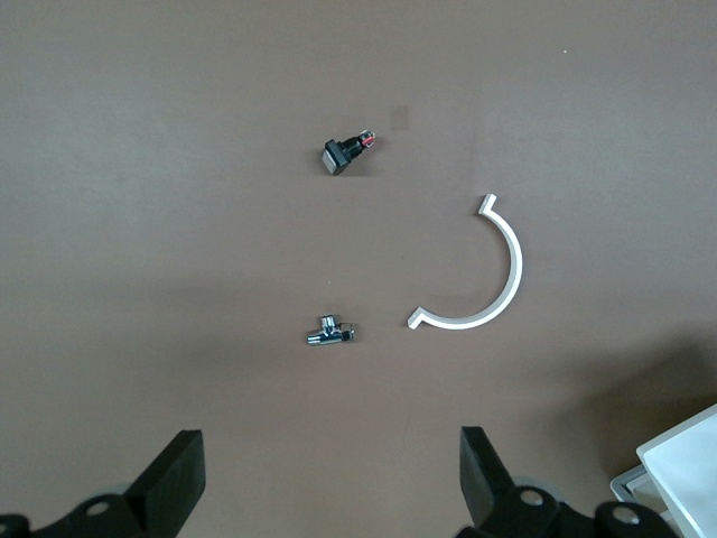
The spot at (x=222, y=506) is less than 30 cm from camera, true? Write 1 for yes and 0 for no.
0
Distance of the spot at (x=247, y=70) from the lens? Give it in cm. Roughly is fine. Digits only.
53
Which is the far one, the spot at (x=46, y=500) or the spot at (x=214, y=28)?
spot at (x=46, y=500)
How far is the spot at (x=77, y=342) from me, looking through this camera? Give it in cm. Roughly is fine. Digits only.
58
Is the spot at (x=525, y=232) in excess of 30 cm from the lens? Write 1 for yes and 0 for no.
1
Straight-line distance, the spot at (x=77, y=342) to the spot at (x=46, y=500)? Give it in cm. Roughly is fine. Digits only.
24
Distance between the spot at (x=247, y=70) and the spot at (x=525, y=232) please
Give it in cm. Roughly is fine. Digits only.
40
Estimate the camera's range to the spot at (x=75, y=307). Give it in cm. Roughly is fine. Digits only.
58
